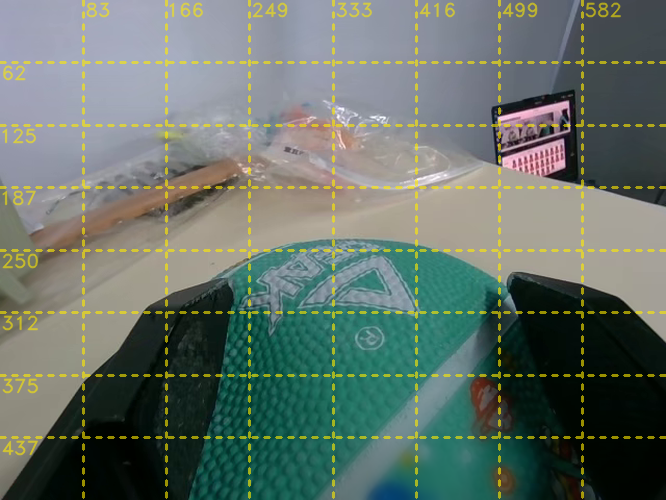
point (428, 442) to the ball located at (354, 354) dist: 2.1cm
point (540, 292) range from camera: 8.6cm
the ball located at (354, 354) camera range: 8.2cm
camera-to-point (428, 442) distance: 7.2cm
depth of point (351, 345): 8.4cm
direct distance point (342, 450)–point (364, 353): 1.9cm
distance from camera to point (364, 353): 8.2cm
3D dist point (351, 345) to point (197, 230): 35.8cm
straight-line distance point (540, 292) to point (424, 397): 3.4cm
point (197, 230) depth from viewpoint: 41.2cm
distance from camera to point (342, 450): 7.0cm
